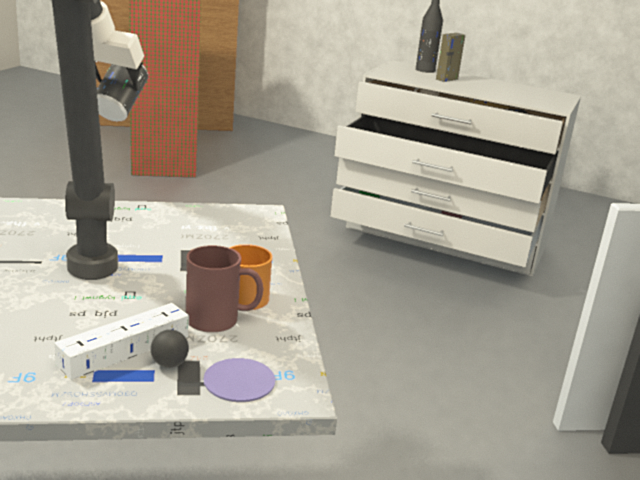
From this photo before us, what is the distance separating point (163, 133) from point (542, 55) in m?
1.677

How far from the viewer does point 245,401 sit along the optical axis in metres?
1.062

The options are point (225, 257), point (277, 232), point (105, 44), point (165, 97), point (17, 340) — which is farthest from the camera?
point (165, 97)

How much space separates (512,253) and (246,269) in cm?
160.9

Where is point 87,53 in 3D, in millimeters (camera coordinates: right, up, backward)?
(-318, 255, -1103)

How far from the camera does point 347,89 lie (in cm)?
396.9

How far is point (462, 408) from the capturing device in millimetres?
2121

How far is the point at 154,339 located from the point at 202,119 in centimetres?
296.7

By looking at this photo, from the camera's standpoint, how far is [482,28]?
11.819 ft

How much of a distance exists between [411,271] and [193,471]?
123.0 centimetres

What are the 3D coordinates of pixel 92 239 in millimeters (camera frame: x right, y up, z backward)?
(-366, 1, -1299)

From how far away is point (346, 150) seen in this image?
8.889 feet

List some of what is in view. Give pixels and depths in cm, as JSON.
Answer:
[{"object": "mug", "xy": [216, 288], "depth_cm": 117.5}, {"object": "can", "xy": [118, 92], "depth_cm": 152.9}]

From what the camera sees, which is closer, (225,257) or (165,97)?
(225,257)

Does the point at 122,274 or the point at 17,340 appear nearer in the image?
the point at 17,340

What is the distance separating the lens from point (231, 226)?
1.550 m

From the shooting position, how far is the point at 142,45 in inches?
123.48

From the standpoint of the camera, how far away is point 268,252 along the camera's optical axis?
129.2cm
